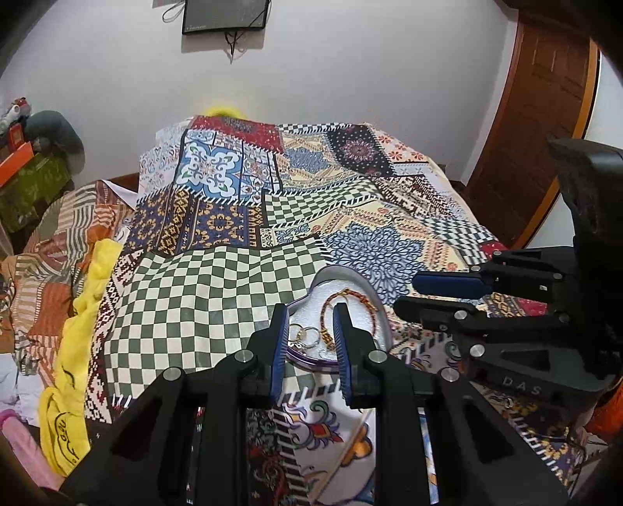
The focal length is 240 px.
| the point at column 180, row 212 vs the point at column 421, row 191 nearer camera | the point at column 180, row 212 |
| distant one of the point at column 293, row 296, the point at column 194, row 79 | the point at column 194, row 79 |
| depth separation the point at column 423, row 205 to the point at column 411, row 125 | 37.0 inches |
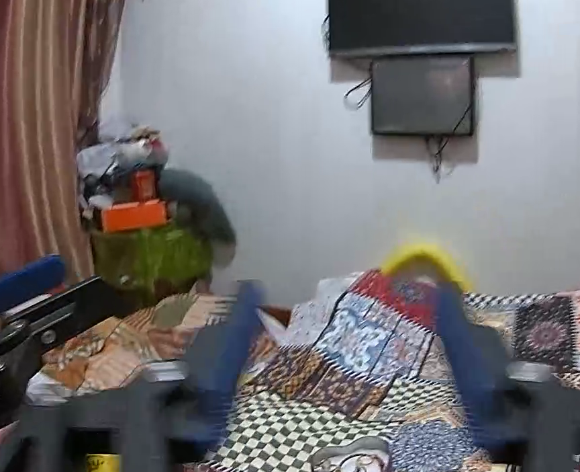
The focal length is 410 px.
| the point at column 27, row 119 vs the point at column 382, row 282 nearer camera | the point at column 382, row 282 |
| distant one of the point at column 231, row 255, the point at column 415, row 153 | the point at column 231, row 255 |
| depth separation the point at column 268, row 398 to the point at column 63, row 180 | 44.4 inches |
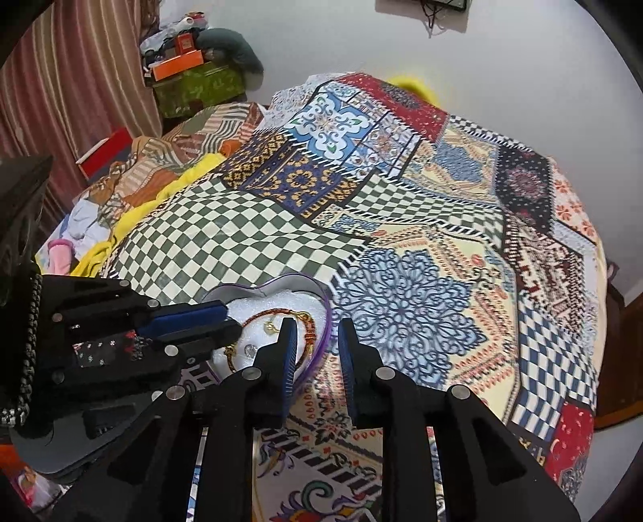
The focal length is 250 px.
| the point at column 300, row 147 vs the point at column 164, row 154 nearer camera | the point at column 300, row 147 |
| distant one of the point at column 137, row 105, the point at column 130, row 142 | the point at column 137, row 105 |
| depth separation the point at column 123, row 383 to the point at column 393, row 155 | 12.1 inches |
